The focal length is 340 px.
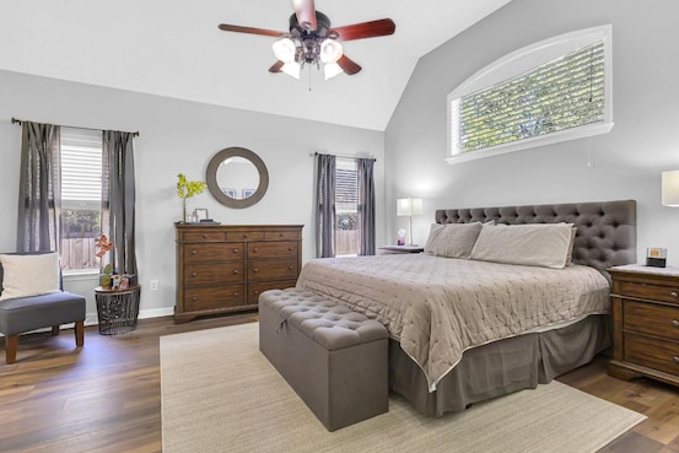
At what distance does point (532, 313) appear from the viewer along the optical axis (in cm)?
225

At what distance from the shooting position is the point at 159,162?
4.38 m

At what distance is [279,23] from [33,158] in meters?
3.09

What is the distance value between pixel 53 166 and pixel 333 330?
12.7 ft

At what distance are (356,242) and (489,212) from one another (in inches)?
94.3

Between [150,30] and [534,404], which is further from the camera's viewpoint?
[150,30]

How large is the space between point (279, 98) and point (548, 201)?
3.74 m

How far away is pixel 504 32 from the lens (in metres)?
3.96

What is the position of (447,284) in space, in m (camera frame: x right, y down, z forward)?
(0.67, 0.36, 2.08)

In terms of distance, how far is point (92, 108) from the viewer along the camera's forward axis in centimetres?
404

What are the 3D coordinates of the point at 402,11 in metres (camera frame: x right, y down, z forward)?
(0.74, -2.53, 3.99)

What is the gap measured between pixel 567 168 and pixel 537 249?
3.48ft

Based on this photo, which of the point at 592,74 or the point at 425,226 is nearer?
the point at 592,74

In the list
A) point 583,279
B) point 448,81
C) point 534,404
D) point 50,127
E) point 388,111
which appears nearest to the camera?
point 534,404

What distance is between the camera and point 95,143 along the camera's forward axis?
408 cm

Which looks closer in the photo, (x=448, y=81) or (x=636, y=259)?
(x=636, y=259)

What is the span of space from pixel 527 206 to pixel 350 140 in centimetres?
309

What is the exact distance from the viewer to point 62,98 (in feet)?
12.8

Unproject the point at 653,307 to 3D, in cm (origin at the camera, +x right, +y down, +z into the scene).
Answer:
(218, 56, 231)

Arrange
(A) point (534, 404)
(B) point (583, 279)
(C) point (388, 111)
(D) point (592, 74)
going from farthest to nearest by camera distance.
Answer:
(C) point (388, 111), (D) point (592, 74), (B) point (583, 279), (A) point (534, 404)

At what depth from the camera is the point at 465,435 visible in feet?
6.02

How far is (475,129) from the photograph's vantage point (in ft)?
14.4

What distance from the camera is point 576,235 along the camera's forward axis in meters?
3.20
